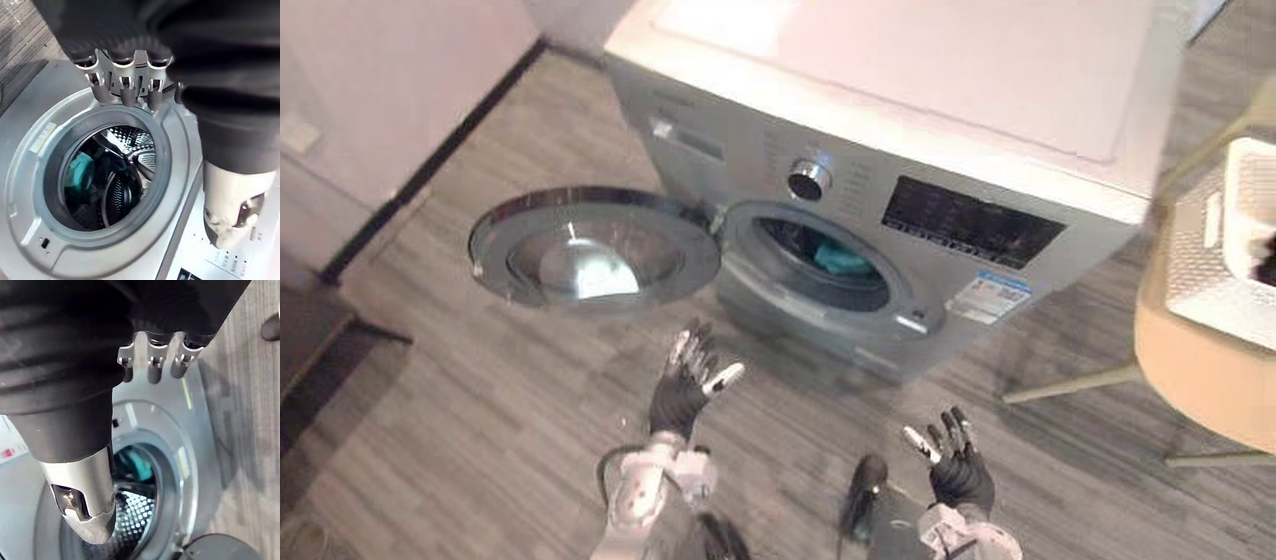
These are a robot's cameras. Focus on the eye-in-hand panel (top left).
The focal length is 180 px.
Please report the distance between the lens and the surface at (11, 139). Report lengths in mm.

496 millimeters

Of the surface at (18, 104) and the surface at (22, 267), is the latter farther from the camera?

No

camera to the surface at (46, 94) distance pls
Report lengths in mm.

545 millimeters

